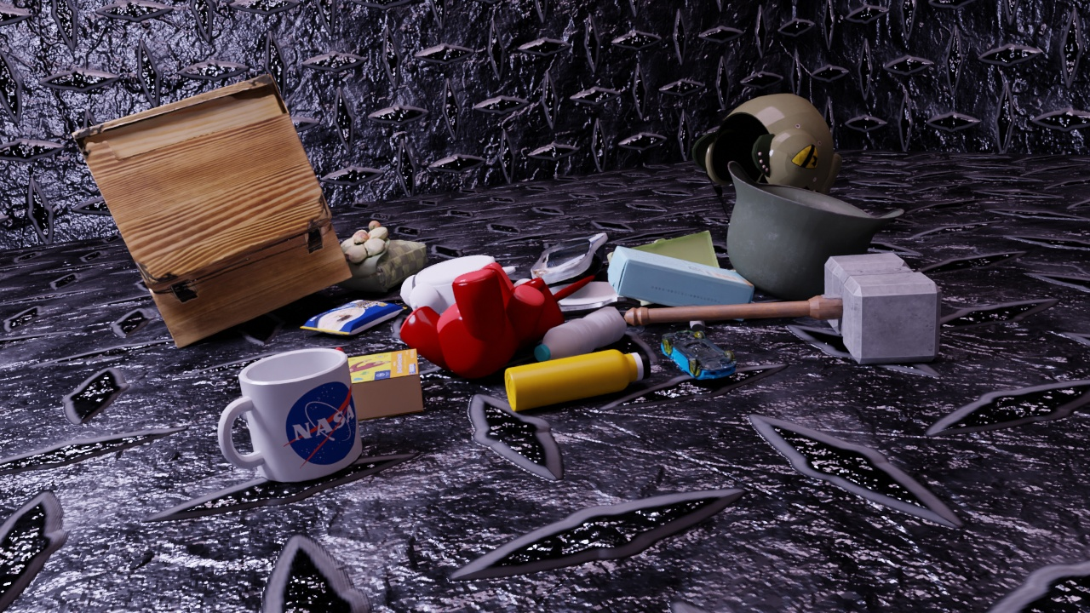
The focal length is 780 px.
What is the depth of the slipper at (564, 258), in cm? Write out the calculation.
Opposite edges: (530, 269), (605, 243)
Actual size across the view ≈ 12.8 cm
Size in pixels = √((605 − 530)² + (269 − 243)²) = 79 px
Depth = focal length × actual size ÷ size in pixels = 780 × 12.8 ÷ 79 = 126.4 cm
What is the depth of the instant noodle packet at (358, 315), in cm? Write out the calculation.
Opposite edges: (300, 326), (403, 307)
Actual size across the view ≈ 15.2 cm
Size in pixels = √((403 − 300)² + (326 − 307)²) = 105 px
Depth = focal length × actual size ÷ size in pixels = 780 × 15.2 ÷ 105 = 112.9 cm
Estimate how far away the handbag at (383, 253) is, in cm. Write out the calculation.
Opposite edges: (342, 252), (426, 252)
Actual size across the view ≈ 14.9 cm
Size in pixels = 426 − 342 = 84 px
Depth = focal length × actual size ÷ size in pixels = 780 × 14.9 ÷ 84 = 138.4 cm
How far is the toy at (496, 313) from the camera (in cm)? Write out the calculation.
Opposite edges: (452, 372), (589, 276)
Actual size across the view ≈ 19.4 cm
Size in pixels = √((589 − 452)² + (372 − 276)²) = 167 px
Depth = focal length × actual size ÷ size in pixels = 780 × 19.4 ÷ 167 = 90.6 cm
